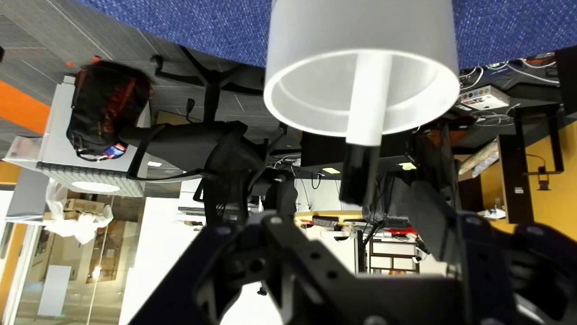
[request] Depth to the spot at (488, 131), please. Give it in meters.
[reply] Somewhere near 2.62 m.
[request] Which is closer: the spot at (208, 144), the spot at (473, 70)?
[reply] The spot at (208, 144) sits closer.
[request] How do the spot at (450, 178) and the spot at (39, 256) compare, which is closer to the camera?
[reply] The spot at (450, 178), it seems.
[request] Roughly how far is the spot at (25, 310) from the spot at (208, 144) in the actual scene? Give it in meters.
[reply] They're about 4.56 m apart.
[request] Please report how much more distance separates the camera from the spot at (25, 310) than from the spot at (463, 291). Give it in meters.
[reply] The gap is 4.10 m.
[request] If you stretched a string from the spot at (473, 70) straight to the spot at (488, 131), how long would it be? Give it in meters.
[reply] 1.21 m
[request] Compute the norm of the vector from the spot at (450, 178) to the spot at (39, 256). Give it in meters.
[reply] That's roughly 5.07 m.
